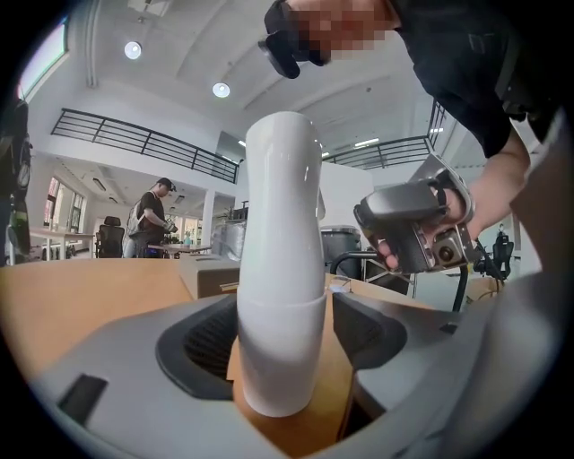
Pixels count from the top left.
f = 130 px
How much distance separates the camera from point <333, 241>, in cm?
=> 188.2 centimetres or so.
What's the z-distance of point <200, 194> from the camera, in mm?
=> Its depth is about 5596 millimetres.
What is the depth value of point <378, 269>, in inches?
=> I'd say 62.6 inches.
